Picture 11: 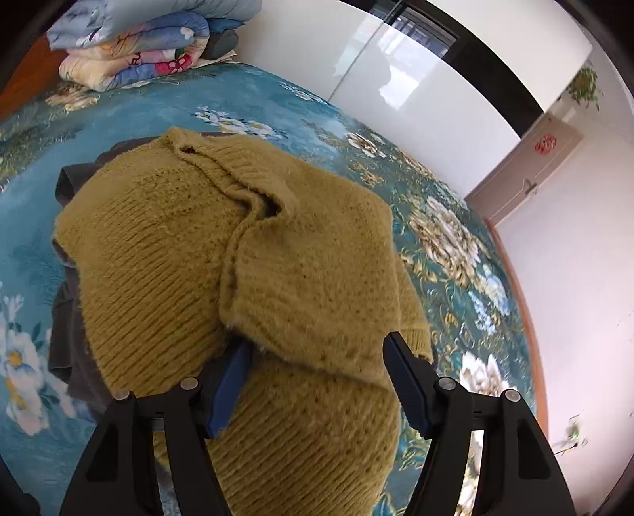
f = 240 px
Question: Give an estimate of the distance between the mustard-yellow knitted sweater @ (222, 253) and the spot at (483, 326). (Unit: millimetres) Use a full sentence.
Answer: The segment joining the mustard-yellow knitted sweater @ (222, 253) and the spot at (483, 326) has a length of 583 millimetres.

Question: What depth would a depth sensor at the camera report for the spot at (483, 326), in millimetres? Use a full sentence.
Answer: The spot at (483, 326) appears at a camera distance of 470 millimetres.

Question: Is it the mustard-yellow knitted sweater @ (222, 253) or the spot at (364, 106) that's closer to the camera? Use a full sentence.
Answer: Comparing the mustard-yellow knitted sweater @ (222, 253) with the spot at (364, 106), the nearer to the camera is the mustard-yellow knitted sweater @ (222, 253).

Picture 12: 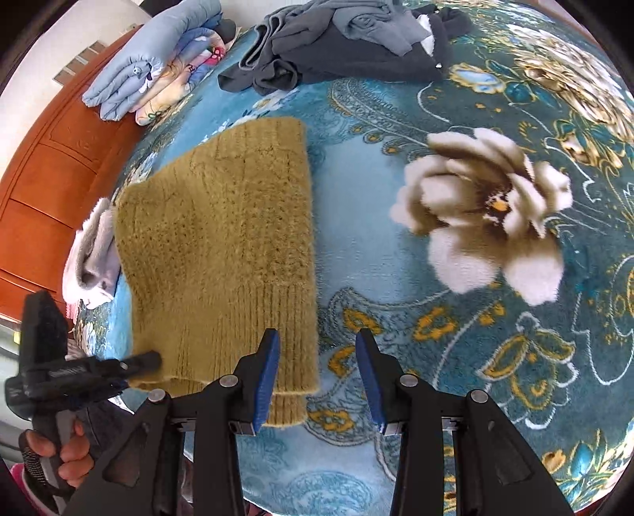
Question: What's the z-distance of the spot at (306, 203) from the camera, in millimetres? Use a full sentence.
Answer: From the viewpoint of this photo, the spot at (306, 203) is 178 millimetres away.

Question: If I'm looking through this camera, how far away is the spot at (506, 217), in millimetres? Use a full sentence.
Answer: The depth of the spot at (506, 217) is 140 millimetres.

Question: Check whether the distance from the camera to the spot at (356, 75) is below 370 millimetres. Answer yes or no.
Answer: Yes.

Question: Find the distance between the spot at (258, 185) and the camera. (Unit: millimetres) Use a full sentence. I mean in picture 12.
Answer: The depth at the spot at (258, 185) is 179 millimetres.

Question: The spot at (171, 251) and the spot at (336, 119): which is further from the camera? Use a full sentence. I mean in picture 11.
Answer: Of the spot at (171, 251) and the spot at (336, 119), the camera is farther from the spot at (336, 119).

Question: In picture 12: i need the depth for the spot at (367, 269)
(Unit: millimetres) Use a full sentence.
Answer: In camera coordinates, the spot at (367, 269) has a depth of 181 millimetres.

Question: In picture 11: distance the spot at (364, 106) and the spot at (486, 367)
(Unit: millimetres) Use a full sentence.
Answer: The vector from the spot at (364, 106) to the spot at (486, 367) has a length of 1253 millimetres.

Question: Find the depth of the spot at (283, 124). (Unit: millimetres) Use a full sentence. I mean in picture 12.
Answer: The spot at (283, 124) has a depth from the camera of 194 millimetres.

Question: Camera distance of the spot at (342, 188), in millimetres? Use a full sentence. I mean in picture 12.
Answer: The picture puts the spot at (342, 188) at a depth of 212 millimetres.

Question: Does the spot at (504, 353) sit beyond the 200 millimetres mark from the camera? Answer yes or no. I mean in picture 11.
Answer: Yes.

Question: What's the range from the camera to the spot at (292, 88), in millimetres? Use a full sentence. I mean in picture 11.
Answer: The camera sees the spot at (292, 88) at a depth of 812 millimetres.

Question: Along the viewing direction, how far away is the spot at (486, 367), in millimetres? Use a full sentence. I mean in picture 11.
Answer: From the lens, the spot at (486, 367) is about 392 millimetres away.

